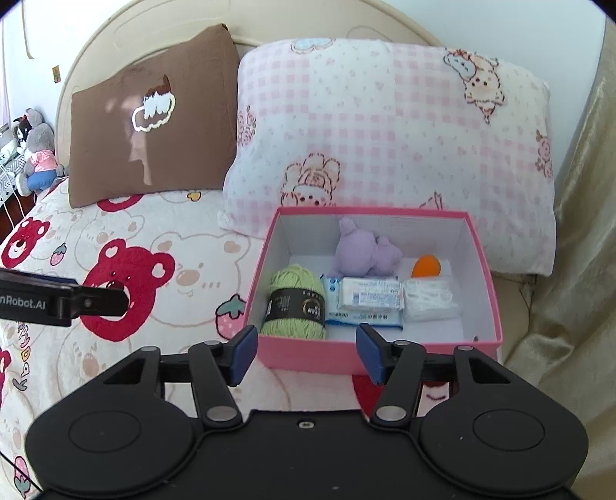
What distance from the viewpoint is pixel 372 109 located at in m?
0.393

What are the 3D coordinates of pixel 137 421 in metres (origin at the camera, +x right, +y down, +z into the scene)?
(-0.037, 0.034, 0.048)

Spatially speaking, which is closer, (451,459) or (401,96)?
(451,459)

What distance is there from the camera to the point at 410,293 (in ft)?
1.228

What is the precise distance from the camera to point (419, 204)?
0.414 metres

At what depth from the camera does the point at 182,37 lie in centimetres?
44.0

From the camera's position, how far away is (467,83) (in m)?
0.331

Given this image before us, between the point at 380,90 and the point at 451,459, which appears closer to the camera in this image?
the point at 451,459

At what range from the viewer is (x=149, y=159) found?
0.554 meters

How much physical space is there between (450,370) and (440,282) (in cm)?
34.0

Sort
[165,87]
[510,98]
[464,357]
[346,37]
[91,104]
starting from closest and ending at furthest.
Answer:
[464,357], [510,98], [346,37], [165,87], [91,104]

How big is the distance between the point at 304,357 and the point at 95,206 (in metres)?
0.745

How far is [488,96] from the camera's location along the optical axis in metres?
0.328

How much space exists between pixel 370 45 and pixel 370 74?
0.066 m

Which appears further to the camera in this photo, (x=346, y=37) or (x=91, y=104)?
(x=91, y=104)

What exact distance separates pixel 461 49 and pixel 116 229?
0.810 m

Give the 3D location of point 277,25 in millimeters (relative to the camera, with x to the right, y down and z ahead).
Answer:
(-56, -469, 406)

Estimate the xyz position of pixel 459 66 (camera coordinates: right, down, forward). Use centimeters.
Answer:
(24.7, -32.3, 32.6)

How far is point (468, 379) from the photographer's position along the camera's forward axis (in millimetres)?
66

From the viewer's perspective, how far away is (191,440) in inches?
1.83

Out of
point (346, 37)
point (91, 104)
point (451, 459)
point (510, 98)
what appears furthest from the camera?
point (91, 104)

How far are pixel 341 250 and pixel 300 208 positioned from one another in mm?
84

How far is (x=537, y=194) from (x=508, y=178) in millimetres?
67
